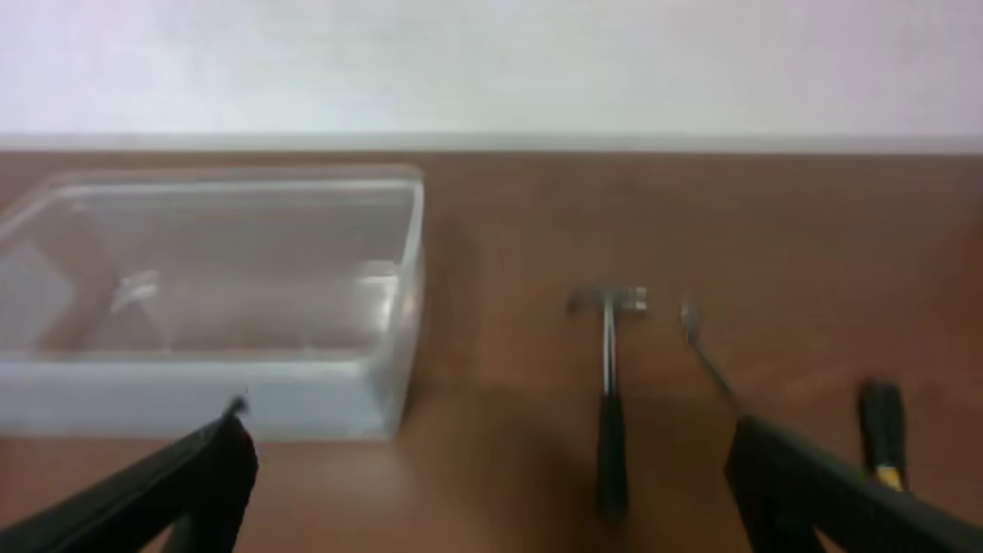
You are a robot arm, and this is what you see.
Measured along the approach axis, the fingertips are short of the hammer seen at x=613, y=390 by 8.7 in.
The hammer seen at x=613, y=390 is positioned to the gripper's right.
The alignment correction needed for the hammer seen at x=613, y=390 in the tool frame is 3.5 in right and 6.1 in down.
